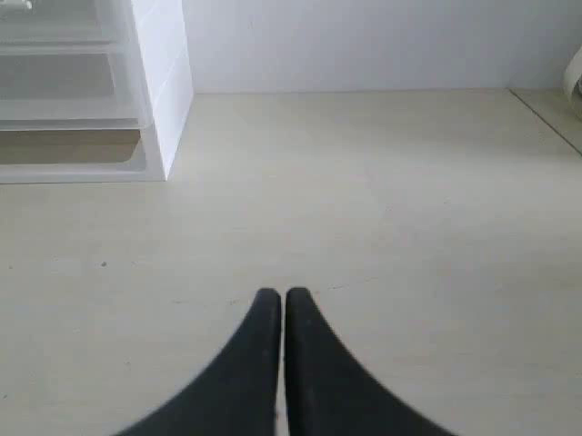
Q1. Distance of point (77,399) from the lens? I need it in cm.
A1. 27.0

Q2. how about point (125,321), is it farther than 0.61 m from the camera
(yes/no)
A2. No.

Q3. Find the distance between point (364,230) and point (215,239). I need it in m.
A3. 0.134

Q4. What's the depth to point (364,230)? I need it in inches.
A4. 16.0

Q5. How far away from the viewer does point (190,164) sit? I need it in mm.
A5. 495

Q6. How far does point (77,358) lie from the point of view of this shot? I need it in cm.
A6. 29.3

